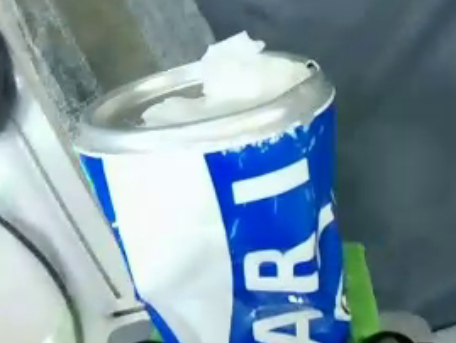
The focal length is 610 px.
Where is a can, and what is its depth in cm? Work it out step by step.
Position in the image: (216, 201)
Edges: (133, 278), (341, 264)
Size in the image = √((341 − 133)² + (278 − 264)²) = 208 px
True size ≈ 3.4 cm
Distance from the camera = focal length × true size ÷ size in the image = 610 × 3.4 ÷ 208 = 10.0 cm
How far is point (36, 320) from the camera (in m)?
0.450
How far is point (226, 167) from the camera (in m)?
0.089
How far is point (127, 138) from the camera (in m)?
0.091
